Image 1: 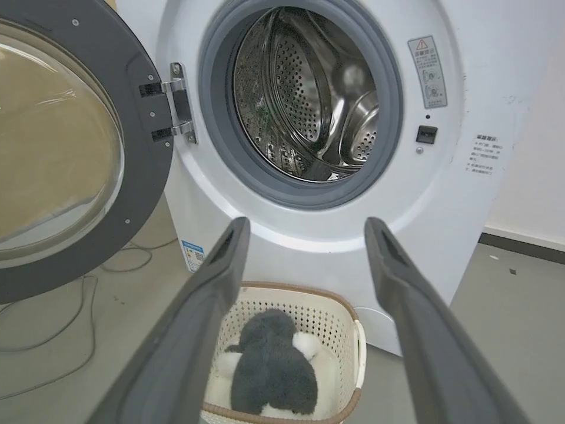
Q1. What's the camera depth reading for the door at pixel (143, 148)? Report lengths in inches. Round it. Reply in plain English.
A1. Estimated at 19 inches.

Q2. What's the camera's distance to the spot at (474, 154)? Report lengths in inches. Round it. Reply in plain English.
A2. It's about 13 inches away.

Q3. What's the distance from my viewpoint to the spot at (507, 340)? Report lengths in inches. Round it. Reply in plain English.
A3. The spot at (507, 340) sits about 24 inches away.

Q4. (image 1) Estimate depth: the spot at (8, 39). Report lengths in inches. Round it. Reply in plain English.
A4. Somewhere near 13 inches.

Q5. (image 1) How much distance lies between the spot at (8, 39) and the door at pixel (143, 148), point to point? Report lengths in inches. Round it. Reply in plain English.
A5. Just about 8 inches.

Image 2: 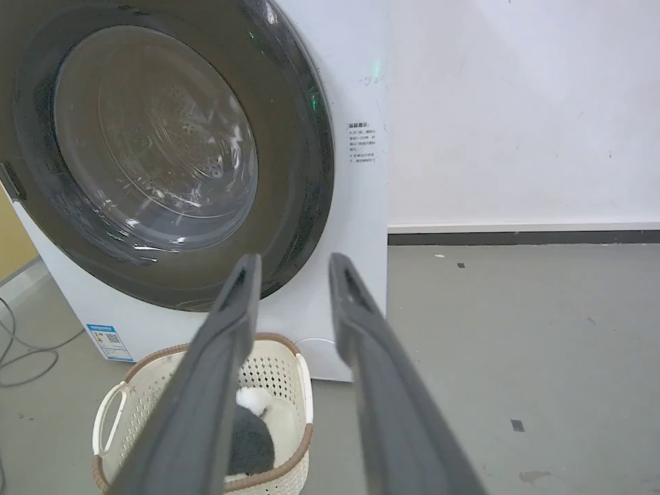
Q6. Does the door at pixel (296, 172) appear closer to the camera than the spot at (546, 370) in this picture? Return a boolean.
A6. true

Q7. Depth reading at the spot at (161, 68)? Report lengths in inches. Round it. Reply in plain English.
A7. Estimated at 15 inches.

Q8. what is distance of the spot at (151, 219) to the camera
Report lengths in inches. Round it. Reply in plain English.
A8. The camera is 21 inches from the spot at (151, 219).

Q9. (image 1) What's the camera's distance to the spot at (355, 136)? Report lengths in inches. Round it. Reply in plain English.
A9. About 31 inches.

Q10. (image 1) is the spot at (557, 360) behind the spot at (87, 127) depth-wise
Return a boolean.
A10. true

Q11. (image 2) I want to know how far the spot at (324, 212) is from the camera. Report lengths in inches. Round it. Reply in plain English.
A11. 16 inches from the camera.

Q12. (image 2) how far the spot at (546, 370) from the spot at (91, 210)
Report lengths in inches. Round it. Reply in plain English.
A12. I'd say 34 inches.

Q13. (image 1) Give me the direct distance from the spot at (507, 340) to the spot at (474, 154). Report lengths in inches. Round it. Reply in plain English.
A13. Around 21 inches, point to point.

